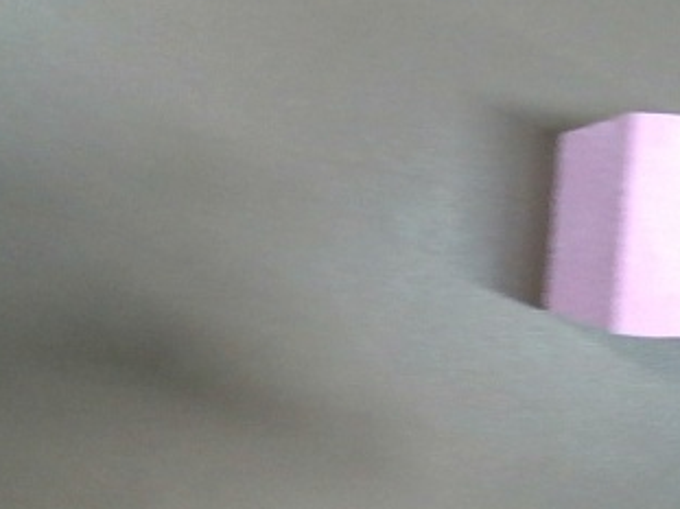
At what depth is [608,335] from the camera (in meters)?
0.287

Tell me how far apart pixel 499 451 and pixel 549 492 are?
2.3cm

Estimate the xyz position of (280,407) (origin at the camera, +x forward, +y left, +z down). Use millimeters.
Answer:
(279, 20, 51)

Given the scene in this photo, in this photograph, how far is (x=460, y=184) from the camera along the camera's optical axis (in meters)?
0.281

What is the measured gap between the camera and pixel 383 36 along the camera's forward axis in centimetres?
27.8

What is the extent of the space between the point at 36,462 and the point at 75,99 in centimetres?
11.9

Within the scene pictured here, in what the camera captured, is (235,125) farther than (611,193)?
Yes

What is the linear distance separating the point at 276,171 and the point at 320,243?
2.7 centimetres

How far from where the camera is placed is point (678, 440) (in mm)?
289

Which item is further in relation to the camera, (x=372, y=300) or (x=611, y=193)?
(x=372, y=300)

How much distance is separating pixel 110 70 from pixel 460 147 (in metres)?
0.116

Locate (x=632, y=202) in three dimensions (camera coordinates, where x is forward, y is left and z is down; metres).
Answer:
(0.226, -0.078, -0.014)

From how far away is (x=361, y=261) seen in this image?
280mm

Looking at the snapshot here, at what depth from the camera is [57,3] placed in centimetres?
27.1

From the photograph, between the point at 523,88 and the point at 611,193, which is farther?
the point at 523,88

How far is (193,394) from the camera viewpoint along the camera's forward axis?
0.910 ft

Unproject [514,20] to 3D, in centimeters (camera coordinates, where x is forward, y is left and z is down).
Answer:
(28.0, -5.7, -7.7)

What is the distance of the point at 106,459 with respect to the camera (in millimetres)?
276

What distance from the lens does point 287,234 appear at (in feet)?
0.912

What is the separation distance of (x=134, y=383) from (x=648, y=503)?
0.589 feet

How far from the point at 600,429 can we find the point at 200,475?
13.6 cm
